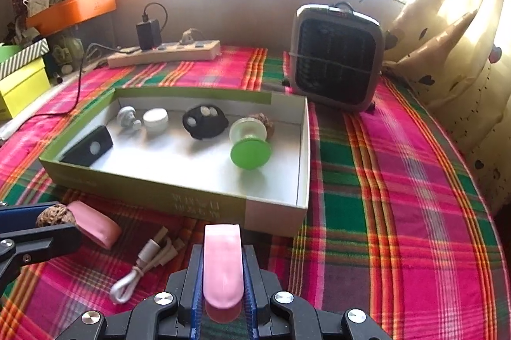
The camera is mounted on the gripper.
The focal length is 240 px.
Sorting objects by depth in ascending order, with depth measured from the camera, which comes first, the pink clip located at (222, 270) or the white cap located at (155, 118)?
the pink clip

If the camera faces along -z, as in OpenGL, which would have the larger z coordinate, the white cap located at (155, 118) or the pink clip?
the pink clip

